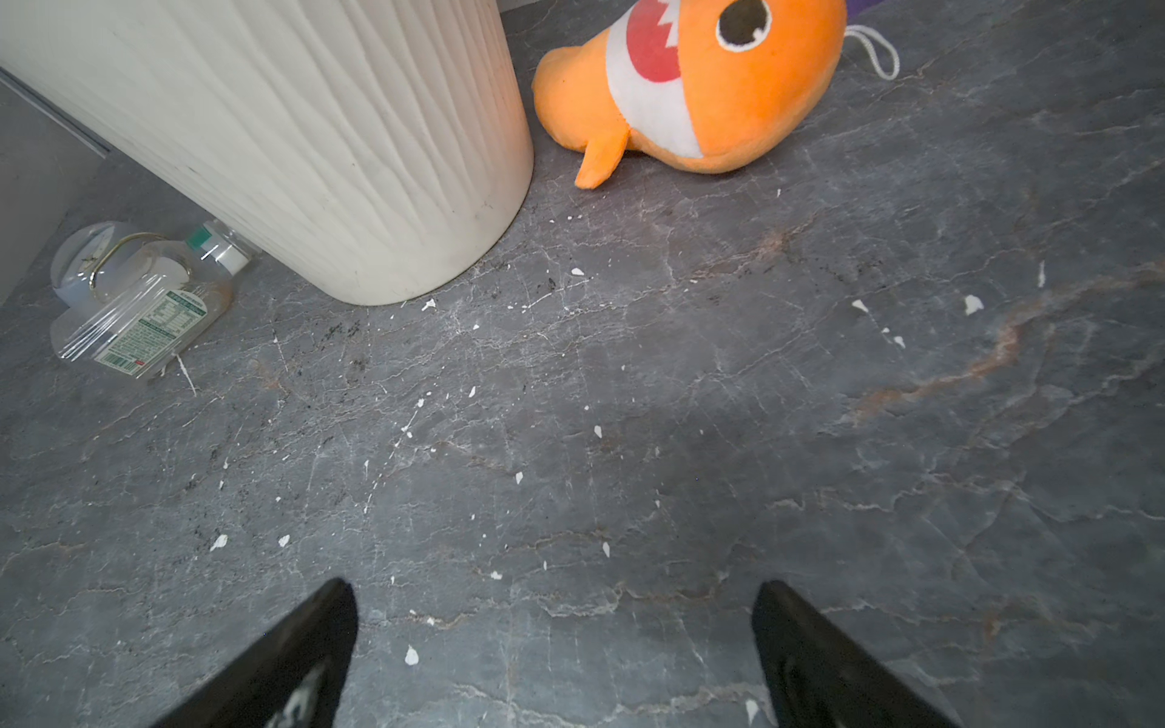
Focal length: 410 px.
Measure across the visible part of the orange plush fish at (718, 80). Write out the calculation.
Physical size ≈ 18.6 cm
Edges: (535, 104), (835, 66)
Size in the image = √((835 − 535)² + (104 − 66)²) = 302 px
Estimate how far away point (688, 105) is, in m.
0.21
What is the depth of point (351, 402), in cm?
28.2
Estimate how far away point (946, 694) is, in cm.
15.1
